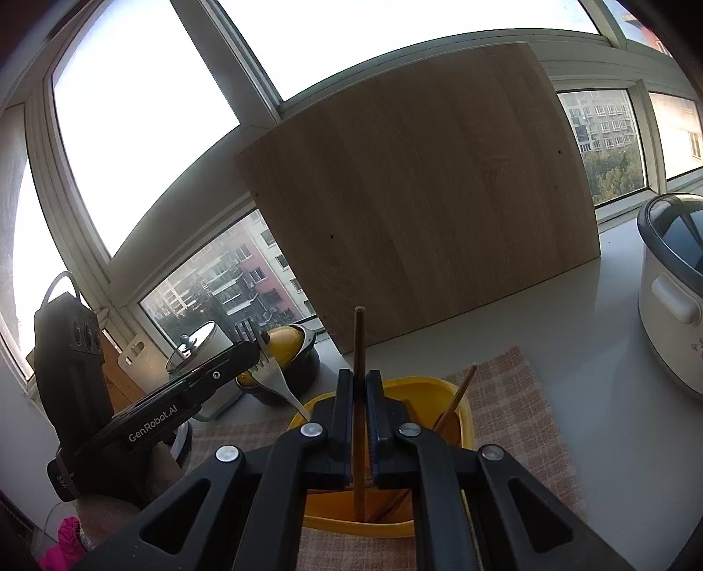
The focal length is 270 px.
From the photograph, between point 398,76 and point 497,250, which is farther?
point 497,250

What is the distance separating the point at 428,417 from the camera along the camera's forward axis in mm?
208

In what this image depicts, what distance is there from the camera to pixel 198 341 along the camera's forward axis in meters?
0.52

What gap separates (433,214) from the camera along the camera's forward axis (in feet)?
1.23

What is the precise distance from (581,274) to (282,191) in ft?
1.74

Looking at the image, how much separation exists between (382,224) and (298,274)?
16.3cm

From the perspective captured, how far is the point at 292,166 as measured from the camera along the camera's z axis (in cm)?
37.0

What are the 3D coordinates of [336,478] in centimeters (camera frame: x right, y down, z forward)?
(-0.5, 4.9, 6.5)

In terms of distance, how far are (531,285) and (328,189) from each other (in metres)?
0.38

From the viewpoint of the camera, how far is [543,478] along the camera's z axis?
0.17 meters

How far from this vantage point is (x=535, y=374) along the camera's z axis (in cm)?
27.4

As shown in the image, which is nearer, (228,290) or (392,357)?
(392,357)

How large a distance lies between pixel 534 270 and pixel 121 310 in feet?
3.49

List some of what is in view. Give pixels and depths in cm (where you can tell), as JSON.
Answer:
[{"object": "yellow container", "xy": [462, 415], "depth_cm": 15.0}, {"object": "brown chopstick", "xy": [359, 334]}]

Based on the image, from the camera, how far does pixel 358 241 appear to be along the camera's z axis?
1.348 feet

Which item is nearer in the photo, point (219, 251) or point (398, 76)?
point (398, 76)

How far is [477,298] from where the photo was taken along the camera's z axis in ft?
1.39

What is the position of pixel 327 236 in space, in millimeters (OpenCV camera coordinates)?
(-42, -109, 414)
